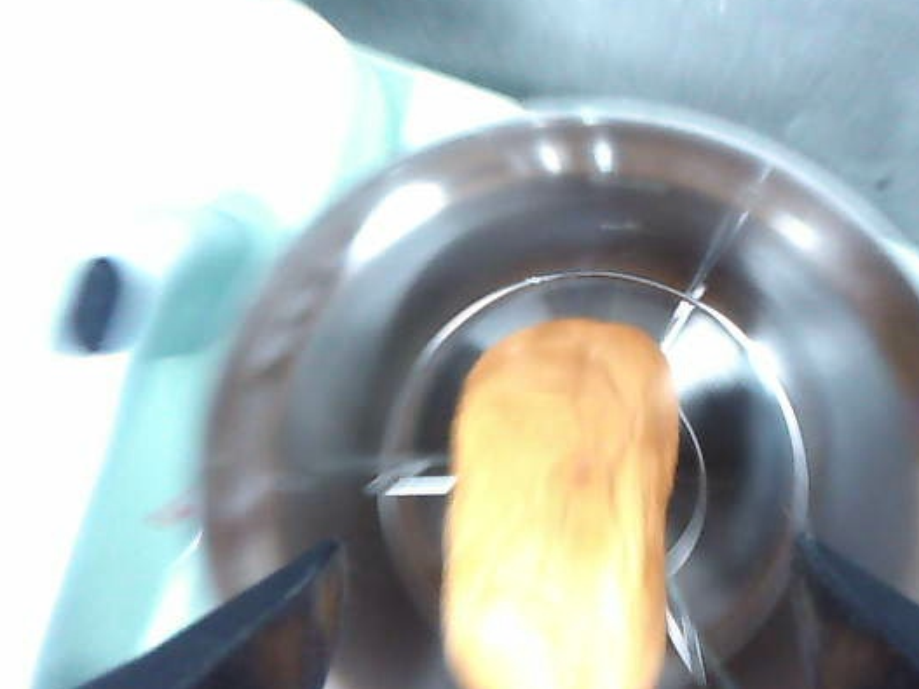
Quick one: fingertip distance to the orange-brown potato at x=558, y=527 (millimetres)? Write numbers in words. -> thirty-eight millimetres
